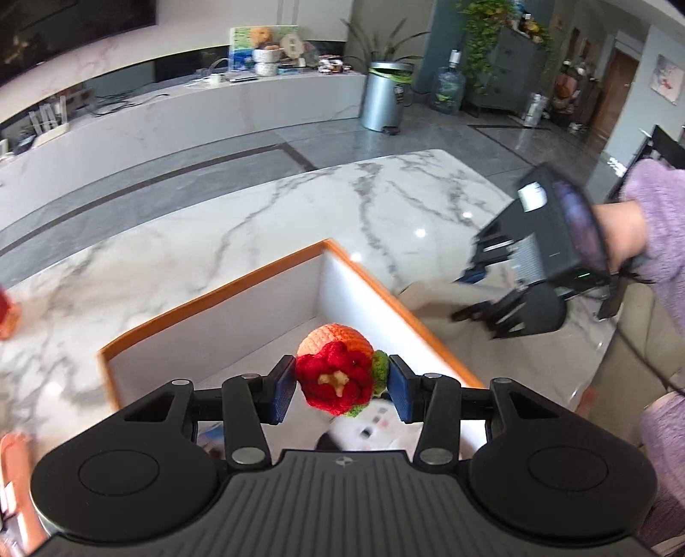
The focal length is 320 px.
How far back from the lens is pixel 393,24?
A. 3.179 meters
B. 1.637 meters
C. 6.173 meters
B
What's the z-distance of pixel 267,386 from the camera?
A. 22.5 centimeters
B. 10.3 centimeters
B
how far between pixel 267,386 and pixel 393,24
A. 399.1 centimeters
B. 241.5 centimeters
B
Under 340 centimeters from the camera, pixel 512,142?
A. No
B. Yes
B
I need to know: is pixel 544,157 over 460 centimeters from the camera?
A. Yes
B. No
B
